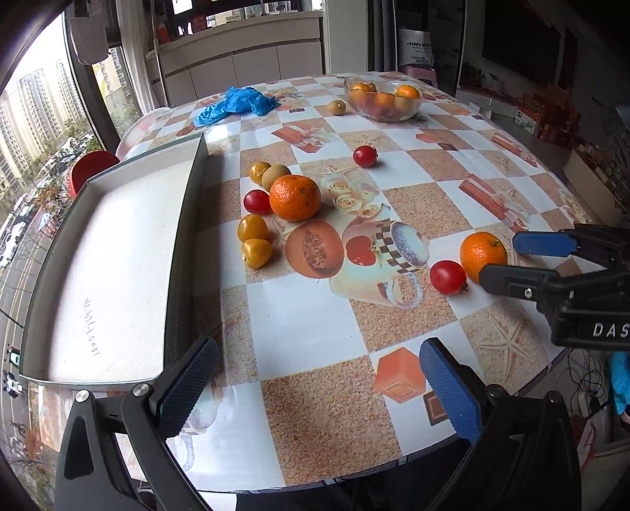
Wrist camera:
[request] Sliding the orange located at (294, 195) away from the small red tomato located at (447, 275)? Push it left or right, as the camera sees it?
[reply] left
[request] Suppose the small red tomato located at (447, 275) is dragged straight away from the orange located at (294, 195). Which way does it move in the camera's view, left or right?
[reply] right
